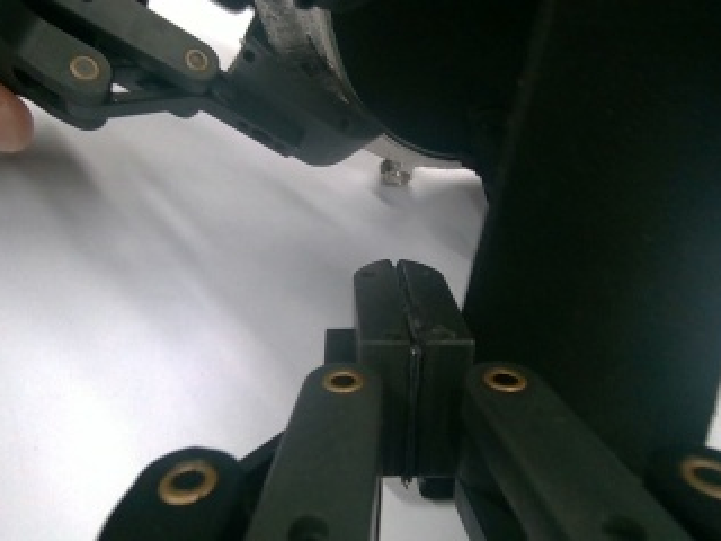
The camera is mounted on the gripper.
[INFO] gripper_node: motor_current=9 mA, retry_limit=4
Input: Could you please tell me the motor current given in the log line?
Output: 9 mA
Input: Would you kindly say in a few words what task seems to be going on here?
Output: Possibly handling a dark round object with grippers
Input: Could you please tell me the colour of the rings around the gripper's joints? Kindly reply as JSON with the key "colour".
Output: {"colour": "gold"}
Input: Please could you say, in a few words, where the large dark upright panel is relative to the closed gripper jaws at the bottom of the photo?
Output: To the right of the jaws
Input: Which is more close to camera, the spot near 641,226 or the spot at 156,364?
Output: spot near 641,226
